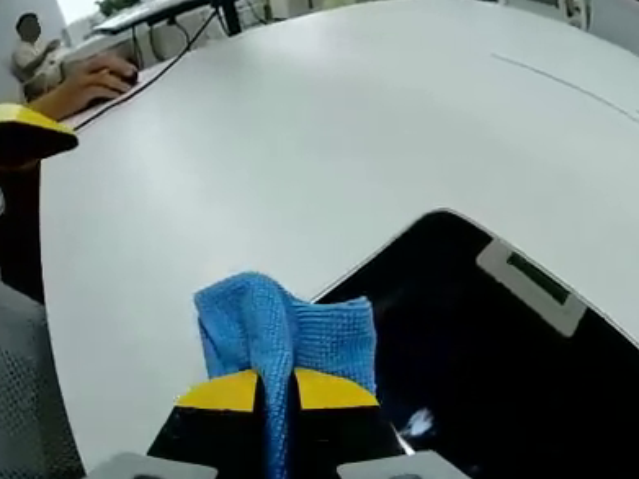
Checking: how far is the spot at <125, 174> from my camera right now, in centimeters?
26.2 centimetres

Which is closer to where the photo was taken from, the spot at <133, 394> or the spot at <268, 407>?
the spot at <268, 407>

In this picture, how far from the camera is the spot at <357, 13>, in centimeters?
64.2 centimetres

distance from camera to the spot at <69, 41>, in centimeters?
166.5 centimetres

Depth to the spot at <368, 92>, please. Report lengths in centimeters.
32.2 centimetres

